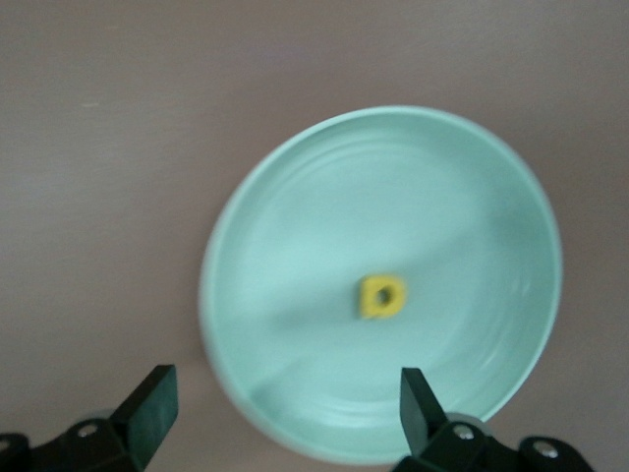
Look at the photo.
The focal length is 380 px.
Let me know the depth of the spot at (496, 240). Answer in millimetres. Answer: about 224 millimetres
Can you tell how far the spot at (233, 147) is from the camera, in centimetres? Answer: about 20.6 centimetres
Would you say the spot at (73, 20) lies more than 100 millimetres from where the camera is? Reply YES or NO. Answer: YES
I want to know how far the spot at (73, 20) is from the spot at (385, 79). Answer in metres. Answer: about 0.162 metres
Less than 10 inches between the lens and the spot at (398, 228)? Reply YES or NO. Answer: YES
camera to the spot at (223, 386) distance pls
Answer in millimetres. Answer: about 229 millimetres
